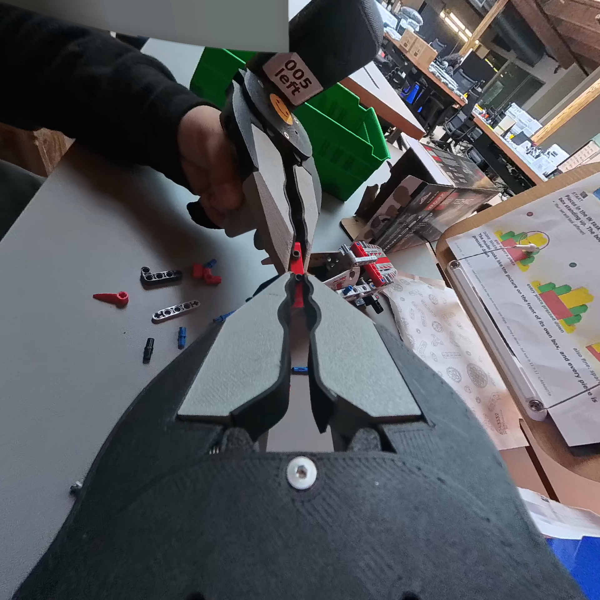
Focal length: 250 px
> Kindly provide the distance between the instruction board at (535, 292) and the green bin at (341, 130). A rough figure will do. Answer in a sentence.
They're about 33 centimetres apart.
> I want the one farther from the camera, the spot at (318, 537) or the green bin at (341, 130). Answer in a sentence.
The green bin at (341, 130) is further.
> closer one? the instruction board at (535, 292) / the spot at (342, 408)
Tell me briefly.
Should be the spot at (342, 408).
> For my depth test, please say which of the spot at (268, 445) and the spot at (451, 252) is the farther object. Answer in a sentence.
The spot at (451, 252) lies farther out.
